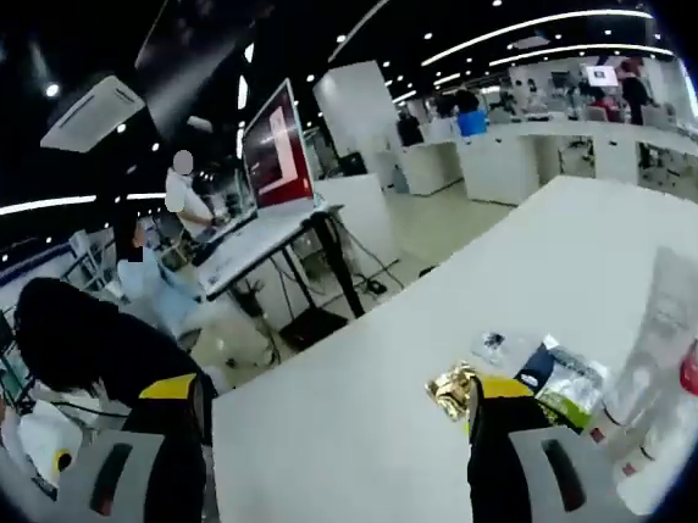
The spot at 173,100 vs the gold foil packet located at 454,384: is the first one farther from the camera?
Yes
